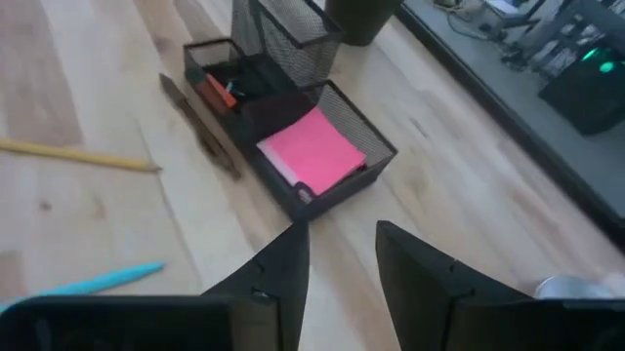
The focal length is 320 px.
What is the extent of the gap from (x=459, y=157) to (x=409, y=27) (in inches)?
10.72

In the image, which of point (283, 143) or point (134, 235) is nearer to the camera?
point (134, 235)

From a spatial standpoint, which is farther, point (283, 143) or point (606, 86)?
point (606, 86)

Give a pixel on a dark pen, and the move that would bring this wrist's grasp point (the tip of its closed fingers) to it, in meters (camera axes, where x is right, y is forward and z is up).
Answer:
(200, 123), offset (-0.119, 0.196, 0.071)

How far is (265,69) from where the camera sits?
1.037 feet

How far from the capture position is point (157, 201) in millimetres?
254

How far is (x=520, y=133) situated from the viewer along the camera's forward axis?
0.444 m

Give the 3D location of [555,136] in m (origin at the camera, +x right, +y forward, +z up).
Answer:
(1.725, 2.249, 0.299)

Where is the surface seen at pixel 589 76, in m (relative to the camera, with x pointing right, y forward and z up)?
(1.961, 2.241, 0.723)

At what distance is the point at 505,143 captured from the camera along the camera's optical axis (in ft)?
1.442

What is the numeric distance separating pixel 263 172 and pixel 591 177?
259.5 centimetres

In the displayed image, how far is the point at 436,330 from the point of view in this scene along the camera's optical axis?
0.066 m

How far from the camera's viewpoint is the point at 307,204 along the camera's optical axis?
0.878ft

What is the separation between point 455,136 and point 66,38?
17.87 inches

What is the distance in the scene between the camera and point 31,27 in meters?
0.311

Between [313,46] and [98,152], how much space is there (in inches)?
7.90

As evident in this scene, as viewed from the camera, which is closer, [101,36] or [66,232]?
[66,232]

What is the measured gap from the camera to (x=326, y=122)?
0.331 meters
